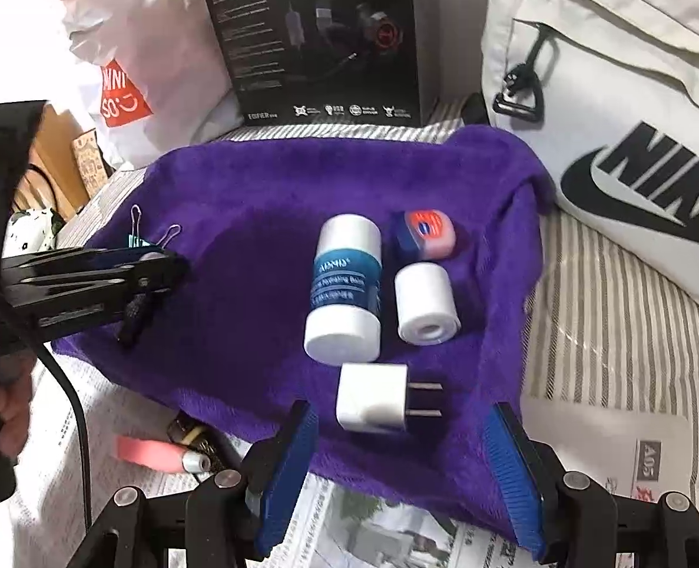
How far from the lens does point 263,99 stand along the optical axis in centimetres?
35.7

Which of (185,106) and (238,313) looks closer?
(238,313)

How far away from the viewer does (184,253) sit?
0.27 meters

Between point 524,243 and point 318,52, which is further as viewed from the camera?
point 318,52

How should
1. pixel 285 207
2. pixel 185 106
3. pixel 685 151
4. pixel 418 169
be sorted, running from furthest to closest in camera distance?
pixel 185 106 → pixel 285 207 → pixel 418 169 → pixel 685 151

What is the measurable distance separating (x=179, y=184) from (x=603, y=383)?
37.3 centimetres

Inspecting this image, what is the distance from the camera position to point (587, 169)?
0.579 ft

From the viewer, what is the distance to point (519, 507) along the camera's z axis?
0.07 meters

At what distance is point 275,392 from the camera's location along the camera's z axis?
0.18 meters

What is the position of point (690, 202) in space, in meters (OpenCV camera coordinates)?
(0.180, -0.051, 0.127)

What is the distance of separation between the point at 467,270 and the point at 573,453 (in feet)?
0.38

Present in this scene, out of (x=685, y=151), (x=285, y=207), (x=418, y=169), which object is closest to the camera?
(x=685, y=151)

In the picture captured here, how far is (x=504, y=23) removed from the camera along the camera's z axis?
0.579 ft

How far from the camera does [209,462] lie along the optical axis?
0.504 feet

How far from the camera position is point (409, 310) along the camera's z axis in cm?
16.3

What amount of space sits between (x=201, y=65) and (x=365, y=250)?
1.035 feet

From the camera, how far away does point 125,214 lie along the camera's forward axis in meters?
0.28

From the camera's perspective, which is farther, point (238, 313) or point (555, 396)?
point (238, 313)

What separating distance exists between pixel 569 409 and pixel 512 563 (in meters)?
0.08

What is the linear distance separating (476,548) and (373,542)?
0.150ft

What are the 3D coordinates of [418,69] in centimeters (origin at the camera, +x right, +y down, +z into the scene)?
(5.3, -19.1, 27.6)

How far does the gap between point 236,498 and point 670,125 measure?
0.24 m

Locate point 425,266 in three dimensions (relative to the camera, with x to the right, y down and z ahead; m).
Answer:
(0.038, -0.009, 0.177)
